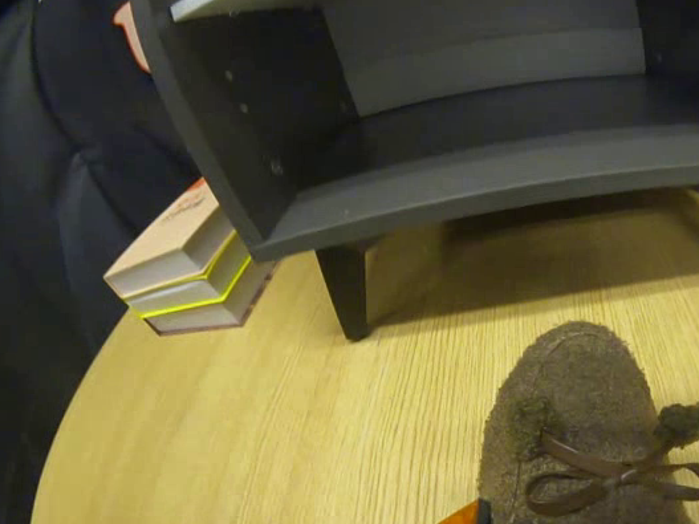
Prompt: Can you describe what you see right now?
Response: I see a dark grey open shelf unit on short legs standing on a light wooden surface, with a small stack of books to its left and a brown lace-up shoe in front of it.

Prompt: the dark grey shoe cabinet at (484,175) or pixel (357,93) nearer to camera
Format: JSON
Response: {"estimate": "dark grey shoe cabinet at (484,175)"}

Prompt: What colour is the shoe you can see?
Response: Brown

